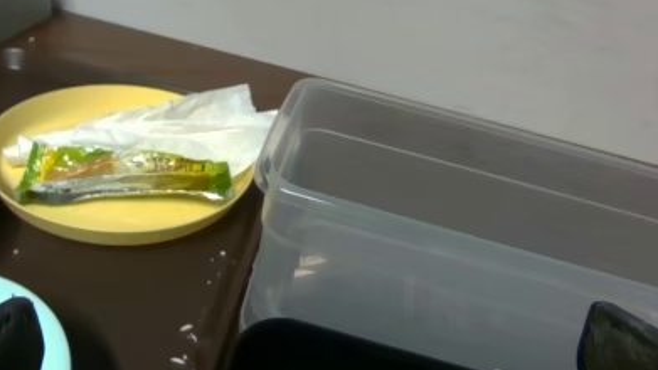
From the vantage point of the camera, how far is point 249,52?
605 mm

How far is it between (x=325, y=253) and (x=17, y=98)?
32.2 cm

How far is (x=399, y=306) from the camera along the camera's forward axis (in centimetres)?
27.8

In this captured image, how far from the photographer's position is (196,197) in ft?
1.236

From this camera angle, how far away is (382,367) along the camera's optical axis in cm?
27.0

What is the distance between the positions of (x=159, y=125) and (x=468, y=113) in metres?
0.355

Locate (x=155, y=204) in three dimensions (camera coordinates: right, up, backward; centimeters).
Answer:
(-11.7, -1.3, -36.3)

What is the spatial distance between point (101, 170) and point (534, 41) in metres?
0.437

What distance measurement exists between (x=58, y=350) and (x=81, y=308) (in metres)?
0.063

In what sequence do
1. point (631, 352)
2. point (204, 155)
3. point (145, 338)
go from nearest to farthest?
point (631, 352) < point (145, 338) < point (204, 155)

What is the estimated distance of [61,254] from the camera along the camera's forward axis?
313mm

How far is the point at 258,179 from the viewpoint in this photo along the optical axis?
0.832ft

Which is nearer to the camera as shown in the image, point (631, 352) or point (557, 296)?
point (631, 352)

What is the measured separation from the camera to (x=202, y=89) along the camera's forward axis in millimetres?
523

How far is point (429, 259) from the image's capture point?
25.2 centimetres

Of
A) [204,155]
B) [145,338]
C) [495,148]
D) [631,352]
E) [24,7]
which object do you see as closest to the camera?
[631,352]

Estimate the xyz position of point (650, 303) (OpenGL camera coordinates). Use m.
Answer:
(0.141, -0.052, -0.249)

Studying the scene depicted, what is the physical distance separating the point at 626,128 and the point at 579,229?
271mm

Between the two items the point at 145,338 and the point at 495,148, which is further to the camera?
the point at 495,148

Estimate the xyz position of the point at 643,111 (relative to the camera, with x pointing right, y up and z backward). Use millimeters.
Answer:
(330, 78, -582)

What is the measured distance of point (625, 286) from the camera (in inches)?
9.76

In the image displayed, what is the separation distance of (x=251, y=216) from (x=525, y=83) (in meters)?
0.356
